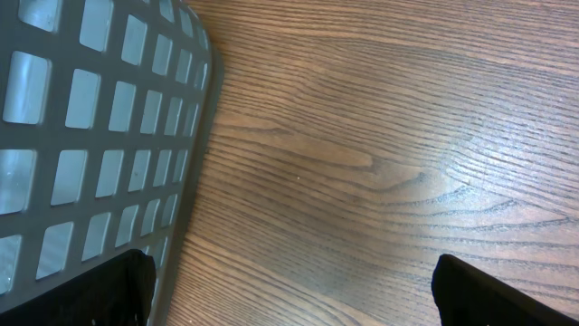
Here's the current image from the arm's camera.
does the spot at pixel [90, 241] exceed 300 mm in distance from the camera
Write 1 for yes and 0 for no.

0

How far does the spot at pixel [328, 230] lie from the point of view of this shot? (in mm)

Maybe 244 mm.

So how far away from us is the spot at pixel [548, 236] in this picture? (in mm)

Roughly 199 mm from the viewpoint.

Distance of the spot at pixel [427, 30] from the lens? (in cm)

22.0 cm or so.

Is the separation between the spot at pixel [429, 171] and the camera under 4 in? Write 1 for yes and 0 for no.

0

